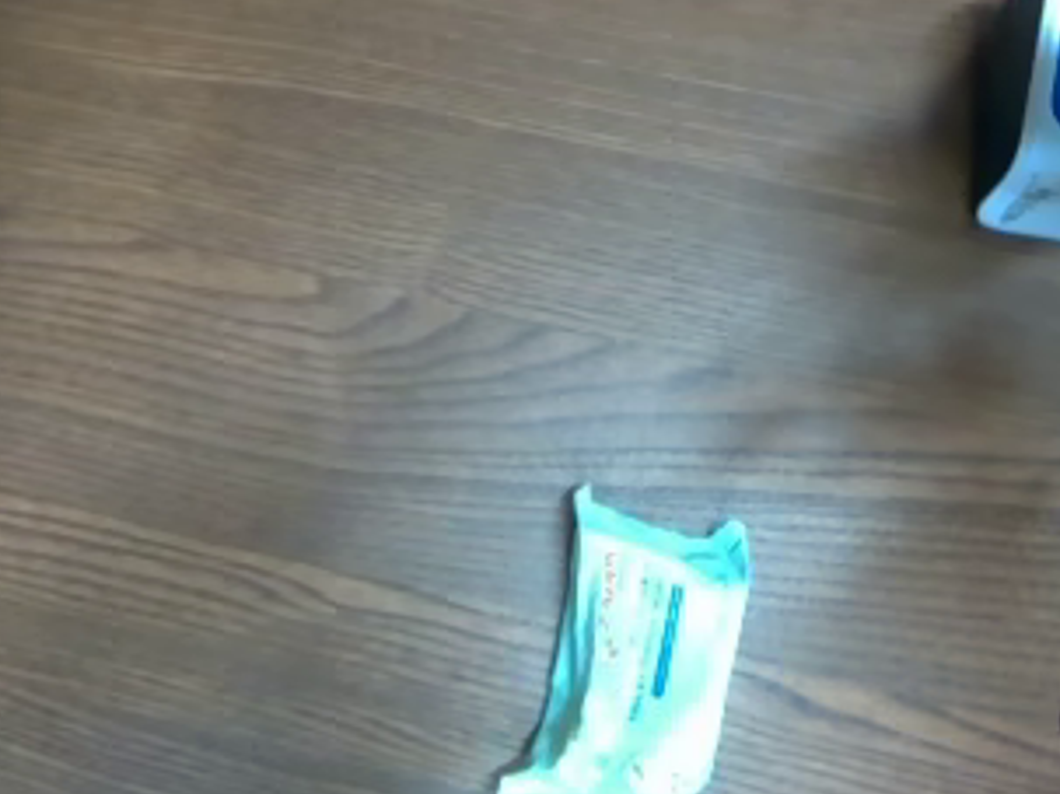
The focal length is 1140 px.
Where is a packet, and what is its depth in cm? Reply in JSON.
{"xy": [613, 778], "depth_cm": 43.0}
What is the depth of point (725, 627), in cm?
44.7
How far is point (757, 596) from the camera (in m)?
0.475
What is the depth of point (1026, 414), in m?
0.499
